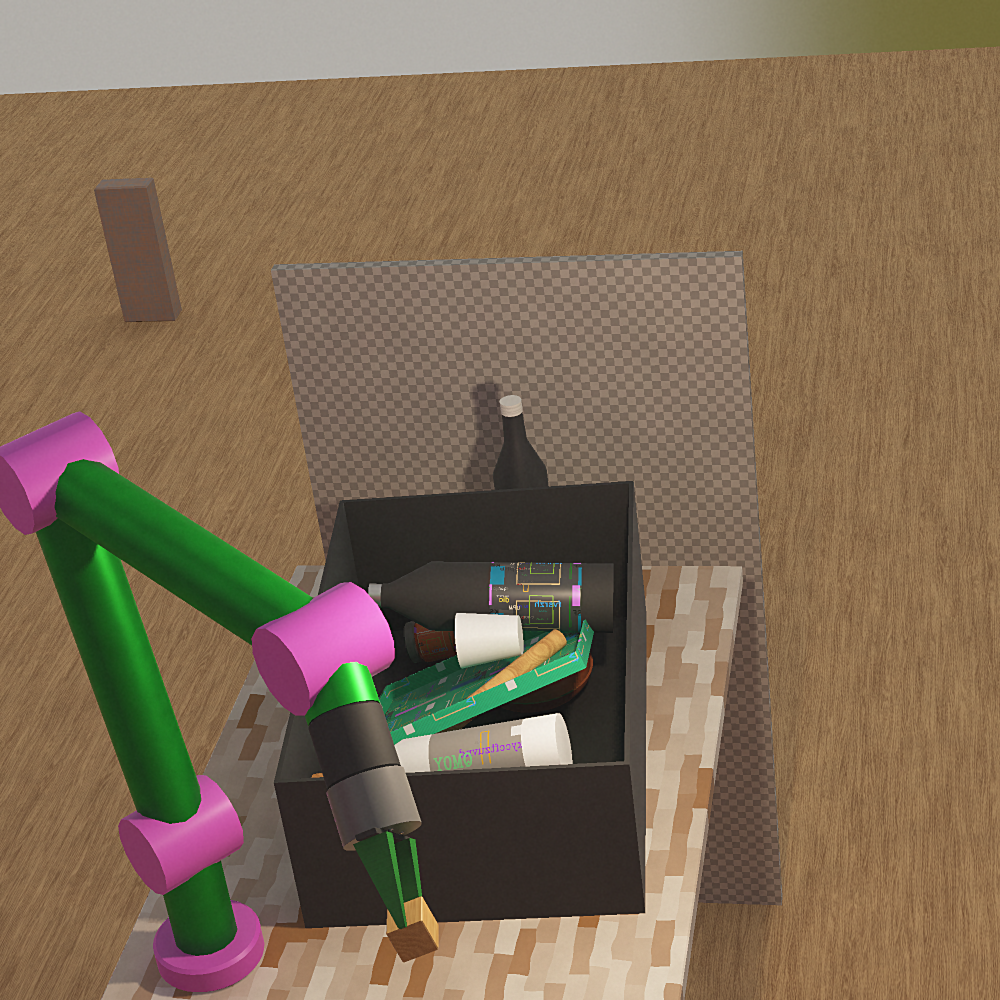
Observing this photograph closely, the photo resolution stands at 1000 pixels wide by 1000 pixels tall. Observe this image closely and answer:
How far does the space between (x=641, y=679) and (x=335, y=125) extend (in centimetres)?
446.5

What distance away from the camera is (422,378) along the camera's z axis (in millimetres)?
3162

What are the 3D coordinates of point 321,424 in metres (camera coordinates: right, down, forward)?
(-0.270, -0.114, 3.237)

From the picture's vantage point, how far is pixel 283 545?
15.581ft

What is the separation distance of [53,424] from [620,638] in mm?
985

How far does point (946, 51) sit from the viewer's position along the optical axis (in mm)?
6825

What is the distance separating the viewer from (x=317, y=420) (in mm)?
3234

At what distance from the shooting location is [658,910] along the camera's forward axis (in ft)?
8.10

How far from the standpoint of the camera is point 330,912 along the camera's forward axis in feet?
8.19

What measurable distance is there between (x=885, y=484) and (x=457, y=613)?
2.23 m

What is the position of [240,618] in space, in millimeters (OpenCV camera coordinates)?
(-254, 116, 2093)

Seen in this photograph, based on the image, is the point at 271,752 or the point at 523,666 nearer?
the point at 523,666

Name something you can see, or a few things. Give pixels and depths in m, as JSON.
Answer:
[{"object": "cup", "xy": [487, 638], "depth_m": 2.617}, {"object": "block", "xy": [415, 931], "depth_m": 1.984}]

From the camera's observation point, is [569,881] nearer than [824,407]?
Yes

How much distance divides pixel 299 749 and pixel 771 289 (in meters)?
3.28

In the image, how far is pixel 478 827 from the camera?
7.919 ft

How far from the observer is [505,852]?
7.976 ft
